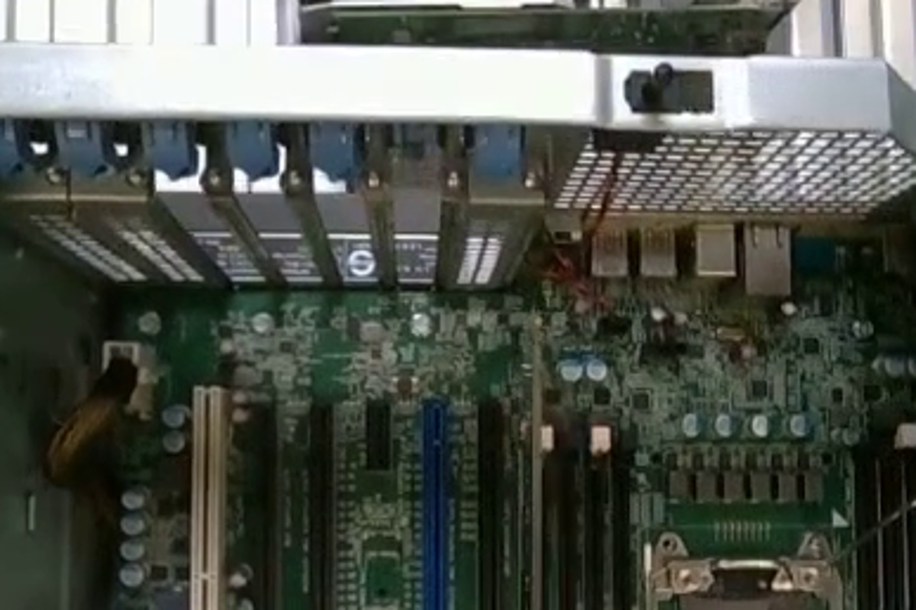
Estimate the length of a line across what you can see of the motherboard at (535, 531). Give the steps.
Real span ≈ 29.4 cm
Opposite edges: (119, 546), (911, 518)
Span in the image = √((911 − 119)² + (546 − 518)²) = 792 px
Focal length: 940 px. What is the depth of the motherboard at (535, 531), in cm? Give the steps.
Distance from the camera = focal length × real span ÷ span in the image = 940 × 29.4 ÷ 792 = 34.9 cm
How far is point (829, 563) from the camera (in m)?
0.352
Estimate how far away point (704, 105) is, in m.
0.207
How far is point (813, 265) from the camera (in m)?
0.355
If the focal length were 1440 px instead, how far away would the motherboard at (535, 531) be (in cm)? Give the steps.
Distance from the camera = focal length × real span ÷ span in the image = 1440 × 29.4 ÷ 792 = 53.5 cm
